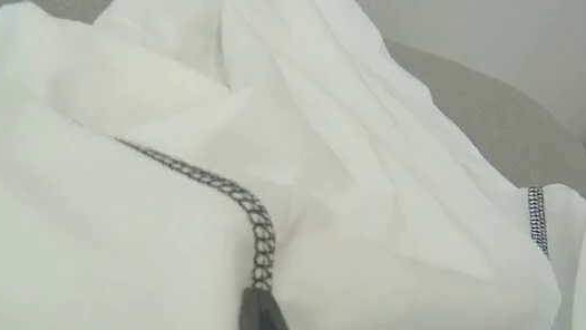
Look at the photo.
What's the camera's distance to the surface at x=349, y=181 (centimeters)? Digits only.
25.8

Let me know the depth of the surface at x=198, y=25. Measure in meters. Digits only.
0.278

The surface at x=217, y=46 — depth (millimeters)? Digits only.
281

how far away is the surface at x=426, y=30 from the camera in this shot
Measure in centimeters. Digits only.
73.2

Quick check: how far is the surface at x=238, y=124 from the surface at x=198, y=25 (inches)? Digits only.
3.1

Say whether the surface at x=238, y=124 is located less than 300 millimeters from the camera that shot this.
Yes.

